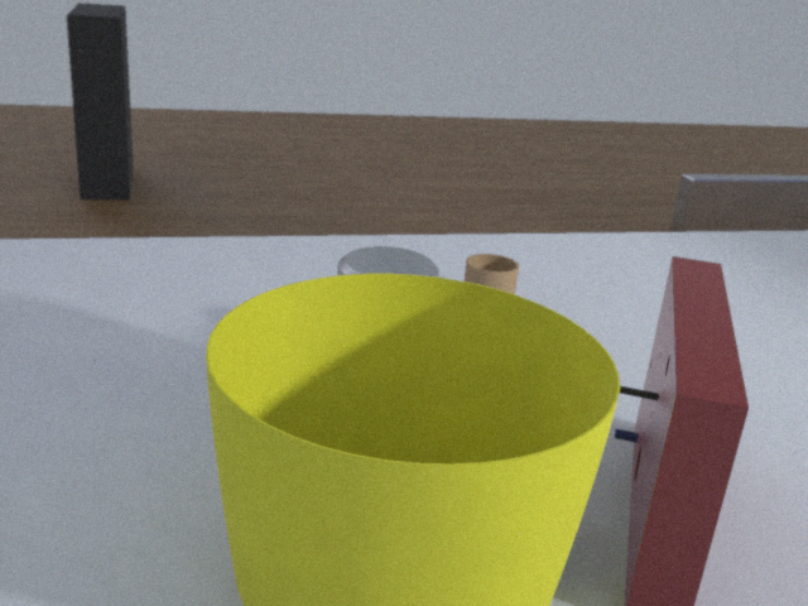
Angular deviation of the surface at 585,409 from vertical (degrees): 5
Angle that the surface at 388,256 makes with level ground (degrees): 0
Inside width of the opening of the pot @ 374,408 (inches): 7.8
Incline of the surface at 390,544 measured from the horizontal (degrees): 85
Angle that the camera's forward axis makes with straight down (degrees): 67
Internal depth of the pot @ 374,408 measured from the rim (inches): 4.8
